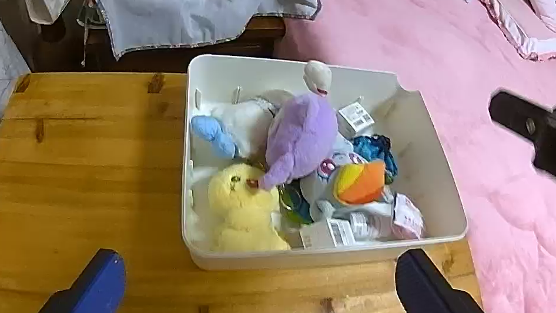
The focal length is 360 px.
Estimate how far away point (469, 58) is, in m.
0.722
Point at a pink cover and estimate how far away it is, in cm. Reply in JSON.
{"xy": [410, 30], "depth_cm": 74.3}
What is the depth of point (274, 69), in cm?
42.6
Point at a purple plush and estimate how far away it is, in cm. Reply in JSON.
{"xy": [300, 157], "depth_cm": 35.6}
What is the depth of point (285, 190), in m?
0.377
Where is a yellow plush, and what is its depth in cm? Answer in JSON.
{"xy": [241, 207], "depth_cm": 33.7}
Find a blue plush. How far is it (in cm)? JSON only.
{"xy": [208, 128], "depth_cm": 36.2}
